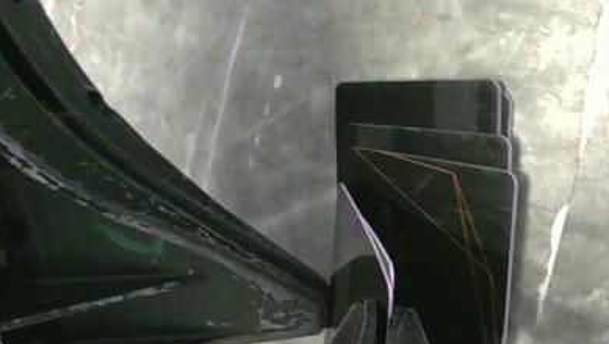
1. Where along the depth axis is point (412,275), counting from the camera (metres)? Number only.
0.167
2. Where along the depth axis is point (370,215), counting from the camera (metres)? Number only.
0.178
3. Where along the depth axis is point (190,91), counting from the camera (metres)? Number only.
0.249
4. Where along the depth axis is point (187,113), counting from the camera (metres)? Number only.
0.252
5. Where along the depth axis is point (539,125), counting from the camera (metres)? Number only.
0.140
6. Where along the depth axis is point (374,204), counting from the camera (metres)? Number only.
0.177
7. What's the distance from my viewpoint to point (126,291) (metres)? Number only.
0.175
